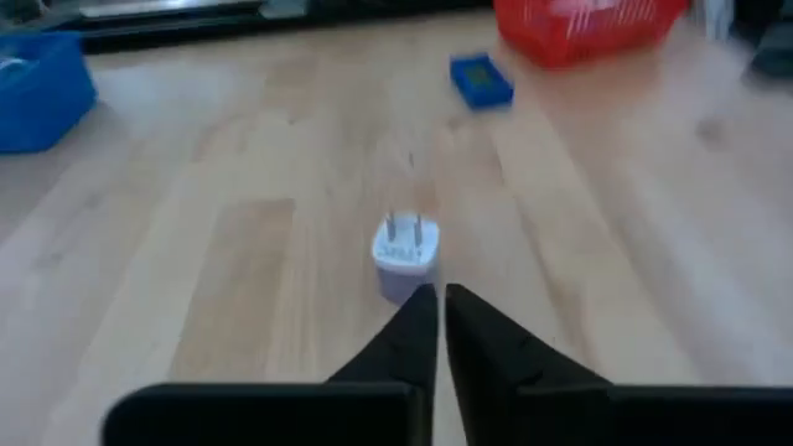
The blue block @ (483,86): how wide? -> About 3.9 centimetres, judging by the image.
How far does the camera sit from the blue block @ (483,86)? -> It's 31.7 centimetres away.
